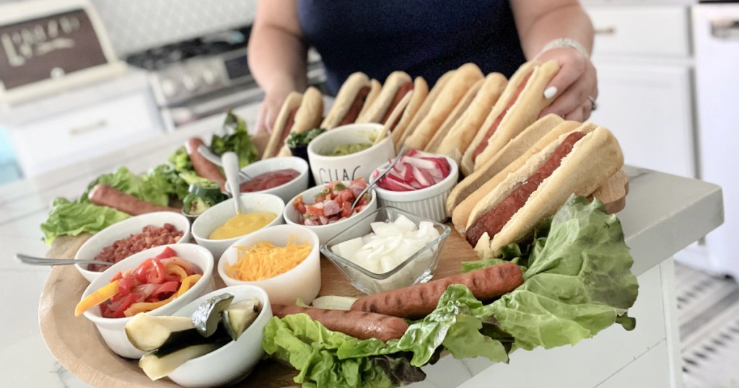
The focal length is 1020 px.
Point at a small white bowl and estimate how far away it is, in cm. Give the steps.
Position in the image: (168, 309)
Endpoints: (97, 329), (208, 251)
Size in the image = sqrt((208 - 97)**2 + (329 - 251)**2) = 136 px
Actual size ~ 10.5 cm
Depth = focal length * actual size / size in the image = 1020 * 10.5 / 136 = 78.8 cm
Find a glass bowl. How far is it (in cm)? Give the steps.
Position in the image: (399, 272)
Endpoints: (324, 255), (440, 250)
Size in the image = sqrt((440 - 324)**2 + (255 - 250)**2) = 116 px
Actual size ~ 9.0 cm
Depth = focal length * actual size / size in the image = 1020 * 9.0 / 116 = 79.1 cm
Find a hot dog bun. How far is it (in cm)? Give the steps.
Position in the image: (549, 192)
Endpoints: (468, 241), (614, 138)
Size in the image = sqrt((614 - 468)**2 + (241 - 138)**2) = 179 px
Actual size ~ 14.0 cm
Depth = focal length * actual size / size in the image = 1020 * 14.0 / 179 = 79.8 cm
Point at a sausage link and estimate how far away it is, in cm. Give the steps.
Position in the image: (434, 291)
Endpoints: (352, 309), (522, 274)
Size in the image = sqrt((522 - 352)**2 + (309 - 274)**2) = 174 px
Actual size ~ 12.6 cm
Depth = focal length * actual size / size in the image = 1020 * 12.6 / 174 = 73.9 cm
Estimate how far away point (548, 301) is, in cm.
71.4
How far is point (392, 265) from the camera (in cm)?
78.4
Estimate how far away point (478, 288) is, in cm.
73.8
